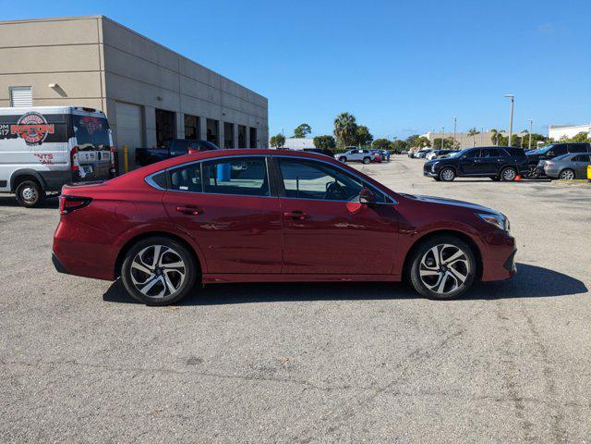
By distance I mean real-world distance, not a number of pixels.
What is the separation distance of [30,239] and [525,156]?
2247cm

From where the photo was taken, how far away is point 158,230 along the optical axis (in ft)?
15.0

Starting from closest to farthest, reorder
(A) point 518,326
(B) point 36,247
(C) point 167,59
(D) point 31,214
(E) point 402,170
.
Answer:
(A) point 518,326, (B) point 36,247, (D) point 31,214, (C) point 167,59, (E) point 402,170

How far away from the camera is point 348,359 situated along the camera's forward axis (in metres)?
3.55

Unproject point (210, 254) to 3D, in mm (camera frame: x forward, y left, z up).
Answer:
(4641, 841, -323)

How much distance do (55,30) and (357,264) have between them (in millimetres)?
21316

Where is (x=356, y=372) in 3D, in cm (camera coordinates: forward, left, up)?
(336, -44, -107)

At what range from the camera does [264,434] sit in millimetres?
2645

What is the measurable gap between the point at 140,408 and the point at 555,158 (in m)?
24.4

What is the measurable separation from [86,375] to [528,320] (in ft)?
12.4

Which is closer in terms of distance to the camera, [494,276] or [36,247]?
[494,276]

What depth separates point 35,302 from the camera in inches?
191

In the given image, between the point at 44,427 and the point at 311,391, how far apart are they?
1.59 m

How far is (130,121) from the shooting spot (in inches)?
933

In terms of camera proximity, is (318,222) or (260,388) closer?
(260,388)

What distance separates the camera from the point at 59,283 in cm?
554

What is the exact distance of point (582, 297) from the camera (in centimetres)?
501

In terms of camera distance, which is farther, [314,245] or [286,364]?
[314,245]

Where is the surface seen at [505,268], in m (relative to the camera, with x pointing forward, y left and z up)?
(4.90, -2.19, -0.49)

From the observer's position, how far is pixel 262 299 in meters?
4.93

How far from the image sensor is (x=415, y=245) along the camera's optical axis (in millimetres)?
4824

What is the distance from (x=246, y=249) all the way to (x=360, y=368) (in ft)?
5.76

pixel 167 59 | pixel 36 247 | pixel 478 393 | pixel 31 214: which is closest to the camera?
pixel 478 393
